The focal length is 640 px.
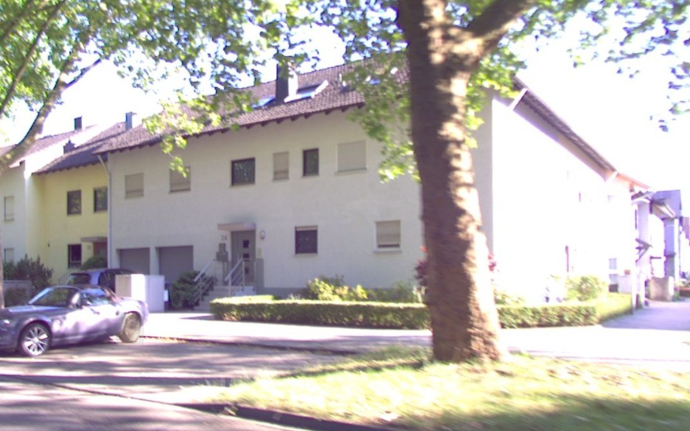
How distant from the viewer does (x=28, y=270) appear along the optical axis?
27.6 m

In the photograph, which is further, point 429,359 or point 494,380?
point 429,359

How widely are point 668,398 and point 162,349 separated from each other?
335 inches

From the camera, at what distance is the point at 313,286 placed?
74.6 ft

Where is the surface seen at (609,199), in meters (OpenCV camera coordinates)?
(14.13, -0.74, 38.60)

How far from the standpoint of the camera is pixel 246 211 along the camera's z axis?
79.7 ft

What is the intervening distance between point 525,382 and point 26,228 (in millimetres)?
30569

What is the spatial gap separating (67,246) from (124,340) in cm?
2142

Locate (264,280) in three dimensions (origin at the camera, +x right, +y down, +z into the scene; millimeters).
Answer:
(-2965, 2307, 23671)

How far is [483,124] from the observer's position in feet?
67.3

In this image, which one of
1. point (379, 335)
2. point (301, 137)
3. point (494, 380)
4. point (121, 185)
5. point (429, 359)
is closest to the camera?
point (494, 380)

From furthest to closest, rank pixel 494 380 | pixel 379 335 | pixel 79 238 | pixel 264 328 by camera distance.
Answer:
pixel 79 238 > pixel 264 328 > pixel 379 335 > pixel 494 380

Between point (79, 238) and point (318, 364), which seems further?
point (79, 238)

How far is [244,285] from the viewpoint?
23.2 metres

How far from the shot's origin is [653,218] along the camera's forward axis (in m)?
54.1

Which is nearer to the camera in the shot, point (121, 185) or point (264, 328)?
point (264, 328)

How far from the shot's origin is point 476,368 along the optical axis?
7928 mm

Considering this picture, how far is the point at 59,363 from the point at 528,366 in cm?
731

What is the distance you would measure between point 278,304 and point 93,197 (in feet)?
49.3

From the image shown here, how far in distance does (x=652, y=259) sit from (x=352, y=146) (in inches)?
1431

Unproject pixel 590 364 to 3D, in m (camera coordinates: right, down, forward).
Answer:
(3.41, 2.08, 9.79)

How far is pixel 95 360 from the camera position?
10666 millimetres

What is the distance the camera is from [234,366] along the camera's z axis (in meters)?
10.2
